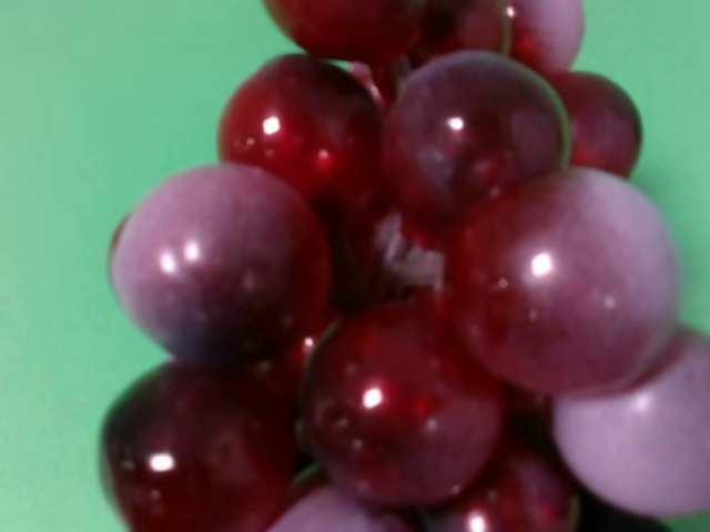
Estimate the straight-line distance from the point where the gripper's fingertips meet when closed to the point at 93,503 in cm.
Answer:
5.4

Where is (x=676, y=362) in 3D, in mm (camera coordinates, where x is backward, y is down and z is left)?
(-77, 10, -36)

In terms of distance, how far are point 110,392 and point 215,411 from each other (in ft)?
0.18

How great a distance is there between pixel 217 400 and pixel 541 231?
4.4 cm

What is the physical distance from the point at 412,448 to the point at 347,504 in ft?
0.04

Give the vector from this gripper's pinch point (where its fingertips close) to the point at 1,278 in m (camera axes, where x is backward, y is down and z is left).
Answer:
(-0.019, -0.028, 0.079)

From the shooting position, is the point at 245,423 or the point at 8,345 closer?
the point at 245,423

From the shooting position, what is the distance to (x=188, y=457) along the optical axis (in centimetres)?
8.0

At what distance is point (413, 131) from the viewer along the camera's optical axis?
84 mm

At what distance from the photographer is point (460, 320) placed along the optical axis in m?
0.08

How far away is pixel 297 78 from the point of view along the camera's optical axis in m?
0.10

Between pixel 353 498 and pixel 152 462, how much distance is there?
0.95 inches

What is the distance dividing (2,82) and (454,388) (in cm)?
14.0

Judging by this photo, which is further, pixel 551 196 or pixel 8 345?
pixel 8 345

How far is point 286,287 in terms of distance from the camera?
0.08m

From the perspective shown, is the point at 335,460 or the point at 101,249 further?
the point at 101,249

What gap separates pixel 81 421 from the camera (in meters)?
0.13

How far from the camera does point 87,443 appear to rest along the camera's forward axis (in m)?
0.13

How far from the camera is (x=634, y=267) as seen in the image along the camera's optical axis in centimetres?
7.0

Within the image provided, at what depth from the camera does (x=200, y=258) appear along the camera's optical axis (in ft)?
0.26

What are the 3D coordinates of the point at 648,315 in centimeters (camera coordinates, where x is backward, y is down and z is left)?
(-7.0, 0.5, -3.0)

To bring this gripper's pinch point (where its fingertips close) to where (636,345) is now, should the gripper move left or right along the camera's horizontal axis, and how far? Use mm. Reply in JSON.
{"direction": "right", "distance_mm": 25}

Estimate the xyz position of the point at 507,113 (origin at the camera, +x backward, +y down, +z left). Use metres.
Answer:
(-0.081, -0.019, -0.018)

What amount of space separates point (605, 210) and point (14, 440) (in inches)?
4.51
